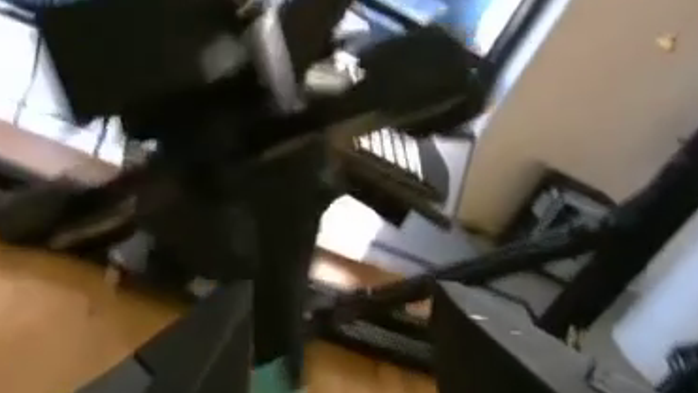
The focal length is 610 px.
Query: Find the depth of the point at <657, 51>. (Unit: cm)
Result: 309.3 cm
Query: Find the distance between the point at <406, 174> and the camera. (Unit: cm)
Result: 85.1 cm
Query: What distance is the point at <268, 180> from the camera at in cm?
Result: 20.4 cm
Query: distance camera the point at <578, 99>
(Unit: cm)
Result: 317.1 cm
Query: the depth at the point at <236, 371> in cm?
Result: 8.5 cm
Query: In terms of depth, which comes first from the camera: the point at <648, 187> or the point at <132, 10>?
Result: the point at <132, 10>
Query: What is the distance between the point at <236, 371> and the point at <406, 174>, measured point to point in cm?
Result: 77.4 cm
